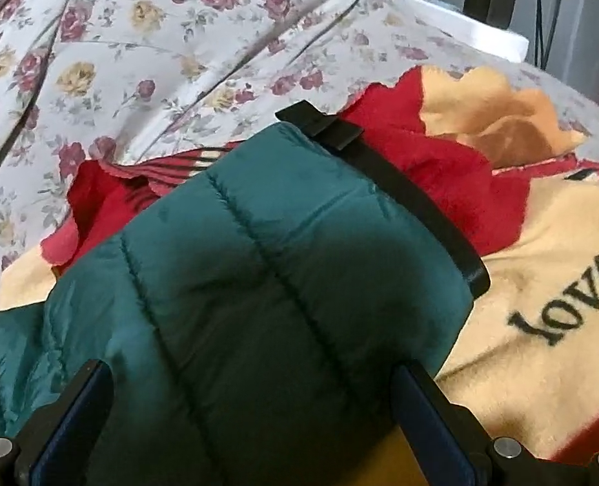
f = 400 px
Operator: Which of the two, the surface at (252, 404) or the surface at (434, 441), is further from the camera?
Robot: The surface at (252, 404) sits farther back.
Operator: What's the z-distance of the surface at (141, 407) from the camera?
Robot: Roughly 11.1 centimeters from the viewpoint.
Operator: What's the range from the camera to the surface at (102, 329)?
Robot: Roughly 13.4 centimeters from the viewpoint.
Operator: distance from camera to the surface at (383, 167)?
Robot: The surface at (383, 167) sits about 13.4 centimeters away.
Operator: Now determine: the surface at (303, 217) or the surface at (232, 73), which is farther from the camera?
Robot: That would be the surface at (232, 73).
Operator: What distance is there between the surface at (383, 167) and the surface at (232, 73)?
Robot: About 19.6 centimeters apart.
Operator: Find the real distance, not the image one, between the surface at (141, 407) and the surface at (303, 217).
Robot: It's about 8.2 centimeters.
